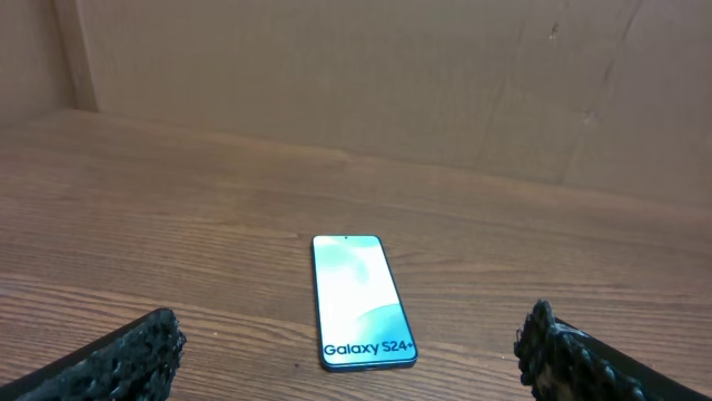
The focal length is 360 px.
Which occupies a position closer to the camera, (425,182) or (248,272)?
(248,272)

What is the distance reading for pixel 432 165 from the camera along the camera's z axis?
0.61 metres

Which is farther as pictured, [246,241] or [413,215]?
[413,215]

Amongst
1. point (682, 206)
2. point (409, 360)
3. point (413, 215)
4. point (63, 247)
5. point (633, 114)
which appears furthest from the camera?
point (682, 206)

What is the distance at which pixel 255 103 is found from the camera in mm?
599

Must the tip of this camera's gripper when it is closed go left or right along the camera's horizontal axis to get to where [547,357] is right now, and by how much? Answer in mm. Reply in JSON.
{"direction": "right", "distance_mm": 47}

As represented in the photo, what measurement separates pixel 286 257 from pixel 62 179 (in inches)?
12.23

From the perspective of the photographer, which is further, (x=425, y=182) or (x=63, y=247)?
(x=425, y=182)

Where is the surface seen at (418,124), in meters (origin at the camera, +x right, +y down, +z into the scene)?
(0.101, -0.126, 0.593)

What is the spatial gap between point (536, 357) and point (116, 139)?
63.4cm

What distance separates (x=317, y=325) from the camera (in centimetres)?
29.9

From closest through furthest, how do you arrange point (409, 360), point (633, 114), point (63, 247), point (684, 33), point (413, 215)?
point (409, 360) → point (63, 247) → point (413, 215) → point (684, 33) → point (633, 114)

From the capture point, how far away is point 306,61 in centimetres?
56.0

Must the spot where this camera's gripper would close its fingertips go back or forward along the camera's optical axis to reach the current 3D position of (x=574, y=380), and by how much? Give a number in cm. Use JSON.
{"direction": "back", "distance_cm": 1.8}

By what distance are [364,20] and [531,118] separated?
0.30 m

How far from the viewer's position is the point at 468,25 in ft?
1.69

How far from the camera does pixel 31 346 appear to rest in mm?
255

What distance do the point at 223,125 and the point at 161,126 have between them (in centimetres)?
10.5

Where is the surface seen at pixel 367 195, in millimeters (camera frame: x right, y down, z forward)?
(14, -8, 497)

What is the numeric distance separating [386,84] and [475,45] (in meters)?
0.14

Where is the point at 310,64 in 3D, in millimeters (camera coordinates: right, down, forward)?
(-72, -213, 561)

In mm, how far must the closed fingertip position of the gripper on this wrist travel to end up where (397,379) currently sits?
200

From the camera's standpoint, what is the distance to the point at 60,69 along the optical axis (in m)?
0.60

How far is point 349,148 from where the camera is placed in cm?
62.4

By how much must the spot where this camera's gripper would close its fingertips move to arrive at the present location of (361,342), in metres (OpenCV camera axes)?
(0.004, 0.076, 0.186)

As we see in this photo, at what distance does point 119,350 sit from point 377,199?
1.388ft

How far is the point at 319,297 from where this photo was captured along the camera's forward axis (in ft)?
1.04
